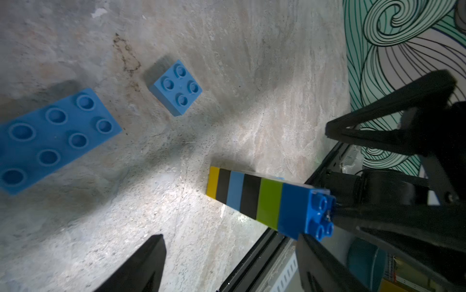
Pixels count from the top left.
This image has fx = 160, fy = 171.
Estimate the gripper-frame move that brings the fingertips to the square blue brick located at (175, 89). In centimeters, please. Left by 4.7 cm; up by 6.7 cm; forward by 8.4 cm.
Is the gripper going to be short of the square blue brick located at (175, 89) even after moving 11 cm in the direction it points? No.
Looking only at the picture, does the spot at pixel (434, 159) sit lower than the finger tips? No.
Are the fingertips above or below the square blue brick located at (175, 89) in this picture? Below.
